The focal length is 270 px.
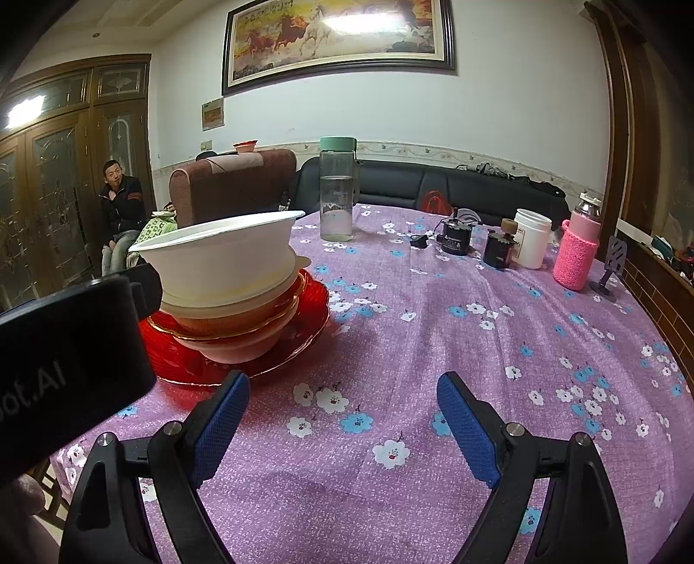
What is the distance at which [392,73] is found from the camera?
50.88 inches

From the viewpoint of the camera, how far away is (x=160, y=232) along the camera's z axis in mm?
1499

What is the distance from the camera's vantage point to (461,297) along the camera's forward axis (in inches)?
13.94

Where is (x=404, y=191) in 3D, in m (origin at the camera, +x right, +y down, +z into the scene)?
(0.365, -0.644, 1.467)

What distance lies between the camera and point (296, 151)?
1.839 meters

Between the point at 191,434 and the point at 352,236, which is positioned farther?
the point at 352,236

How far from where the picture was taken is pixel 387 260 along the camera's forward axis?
18.11 inches

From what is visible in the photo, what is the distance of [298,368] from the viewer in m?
0.238

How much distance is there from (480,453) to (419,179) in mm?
1614

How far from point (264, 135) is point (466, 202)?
1.655 meters

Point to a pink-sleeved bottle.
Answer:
(579, 247)

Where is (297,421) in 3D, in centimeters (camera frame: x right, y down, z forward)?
(-3.6, 9.7, 19.3)

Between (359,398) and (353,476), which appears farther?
(359,398)

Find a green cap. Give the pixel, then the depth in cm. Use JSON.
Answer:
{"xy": [338, 144], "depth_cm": 43.2}

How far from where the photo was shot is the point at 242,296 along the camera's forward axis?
177 millimetres

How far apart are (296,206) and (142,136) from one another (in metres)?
2.471

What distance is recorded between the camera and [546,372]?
0.744ft

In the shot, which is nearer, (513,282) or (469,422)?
(469,422)

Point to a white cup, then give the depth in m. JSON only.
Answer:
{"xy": [531, 243], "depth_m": 0.425}

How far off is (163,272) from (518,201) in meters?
1.691
